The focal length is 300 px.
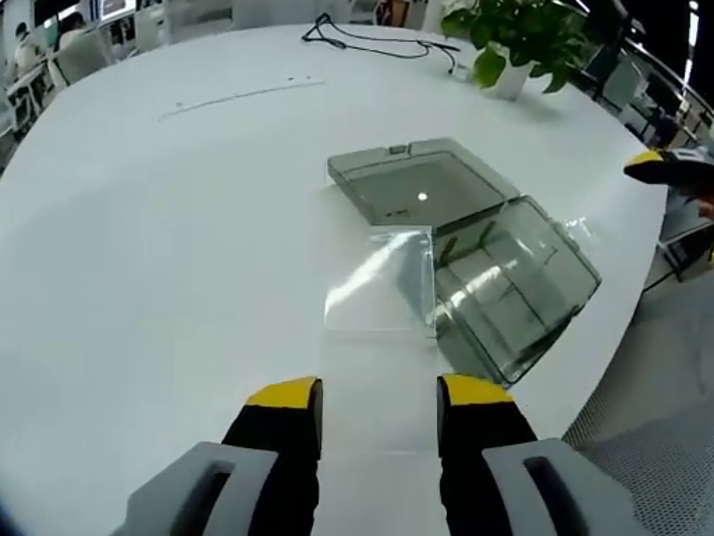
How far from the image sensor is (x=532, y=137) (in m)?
0.450

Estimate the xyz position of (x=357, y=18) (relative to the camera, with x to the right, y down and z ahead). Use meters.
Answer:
(-0.045, -2.293, 1.990)

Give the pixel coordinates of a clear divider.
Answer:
[379,281]

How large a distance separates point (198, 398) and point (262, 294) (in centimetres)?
9.0

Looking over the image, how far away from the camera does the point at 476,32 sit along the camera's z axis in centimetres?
43.8

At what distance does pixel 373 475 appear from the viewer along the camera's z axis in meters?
0.149

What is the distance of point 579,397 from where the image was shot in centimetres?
18.5

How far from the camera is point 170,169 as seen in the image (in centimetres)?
26.8

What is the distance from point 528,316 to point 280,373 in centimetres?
20.7

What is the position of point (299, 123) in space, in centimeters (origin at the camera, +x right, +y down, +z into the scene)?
(-7.7, -18.7, 34.4)

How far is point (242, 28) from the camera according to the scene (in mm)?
730

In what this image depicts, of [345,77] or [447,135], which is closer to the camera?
[447,135]

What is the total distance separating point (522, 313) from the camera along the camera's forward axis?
0.742ft

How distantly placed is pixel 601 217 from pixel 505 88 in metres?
0.390

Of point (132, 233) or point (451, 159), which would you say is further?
point (451, 159)

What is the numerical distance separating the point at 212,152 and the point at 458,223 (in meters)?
0.276

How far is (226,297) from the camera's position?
7.94 inches

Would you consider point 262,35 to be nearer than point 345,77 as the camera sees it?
No
